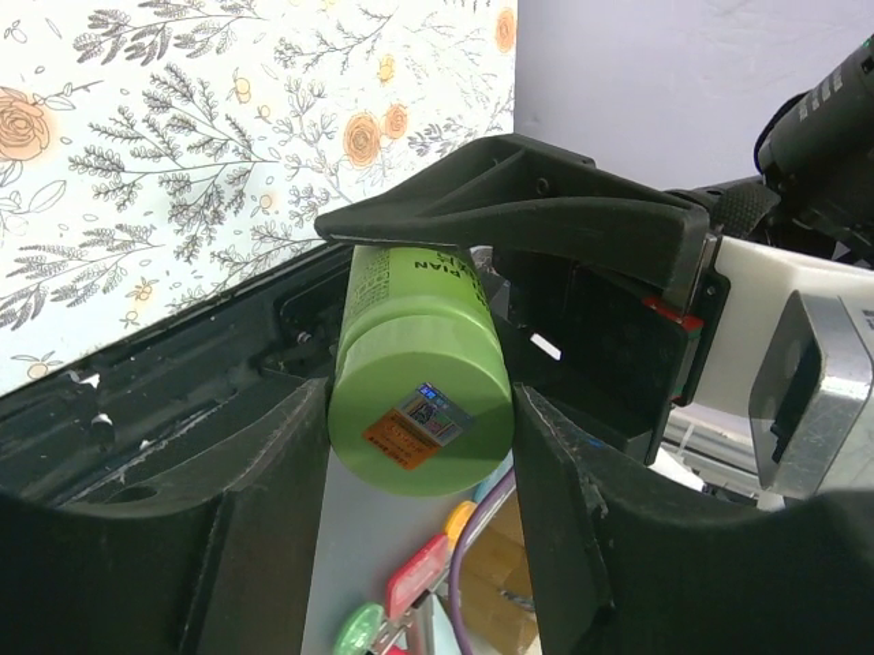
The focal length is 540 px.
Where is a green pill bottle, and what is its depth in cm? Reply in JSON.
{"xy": [419, 412], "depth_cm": 13.5}
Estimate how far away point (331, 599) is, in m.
0.559
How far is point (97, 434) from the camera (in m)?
0.303
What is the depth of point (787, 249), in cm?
20.9
